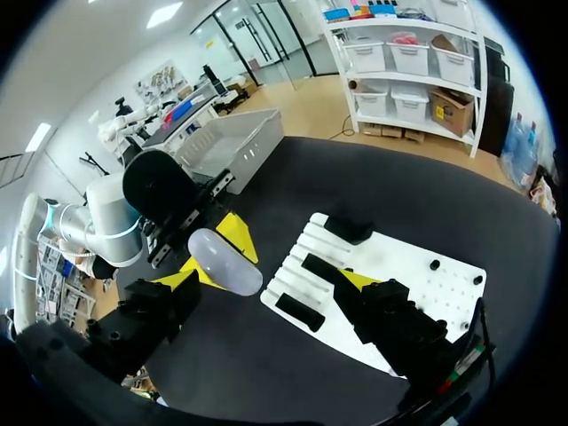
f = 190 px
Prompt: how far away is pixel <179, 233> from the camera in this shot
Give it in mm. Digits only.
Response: 179

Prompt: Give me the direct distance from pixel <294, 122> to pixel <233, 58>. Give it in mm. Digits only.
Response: 2872

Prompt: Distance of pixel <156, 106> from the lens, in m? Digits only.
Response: 1.261

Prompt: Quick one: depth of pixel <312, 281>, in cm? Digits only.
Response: 22.6

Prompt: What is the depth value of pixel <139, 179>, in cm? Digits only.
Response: 15.2

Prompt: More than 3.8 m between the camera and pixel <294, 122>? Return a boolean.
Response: false

